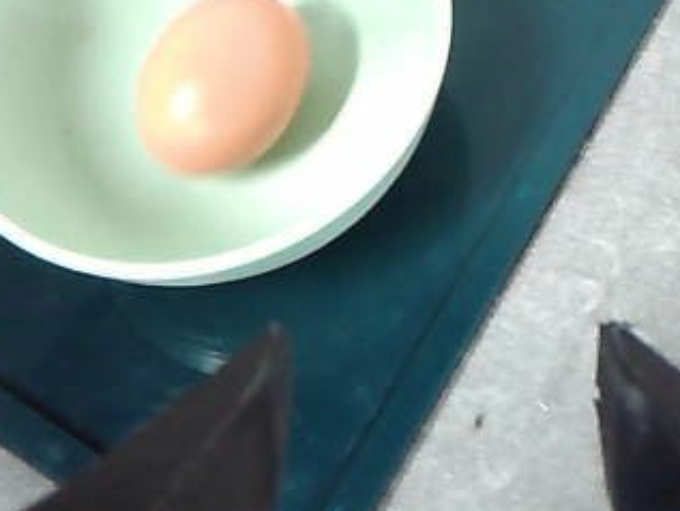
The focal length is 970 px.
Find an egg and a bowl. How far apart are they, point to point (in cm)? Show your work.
Egg: at (222, 78), depth ≈ 25.9 cm
Bowl: at (16, 20), depth ≈ 26.7 cm
Offset in the image plane ≈ 6.0 cm
Depth offset = 26.7 - 25.9 = 0.8 cm
Total distance = sqrt(offset in the image plane^2 + depth offset^2) = sqrt(6.0^2 + 0.8^2) = 6.1 cm
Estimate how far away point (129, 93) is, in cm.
29.1
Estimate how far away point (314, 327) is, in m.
0.27
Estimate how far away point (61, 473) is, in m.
0.25
